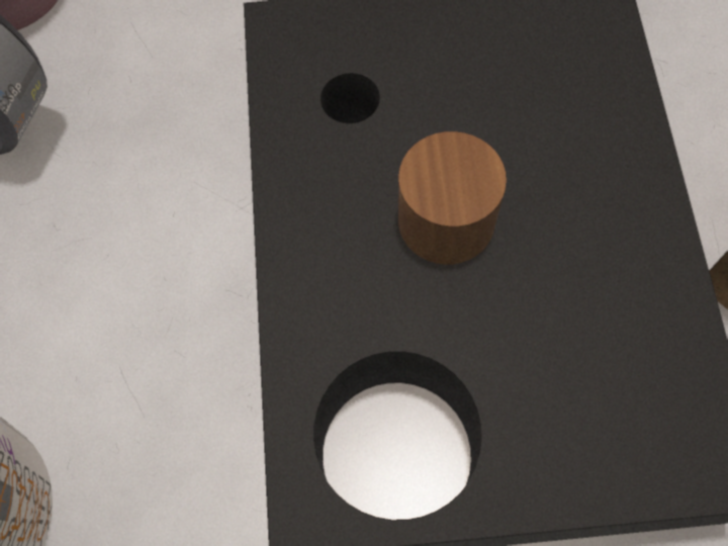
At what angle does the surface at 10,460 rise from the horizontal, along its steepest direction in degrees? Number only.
87

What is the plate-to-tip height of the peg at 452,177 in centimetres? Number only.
3.1

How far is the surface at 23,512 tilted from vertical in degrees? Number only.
4

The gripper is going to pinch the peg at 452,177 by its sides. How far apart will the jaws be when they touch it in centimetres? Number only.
3.4

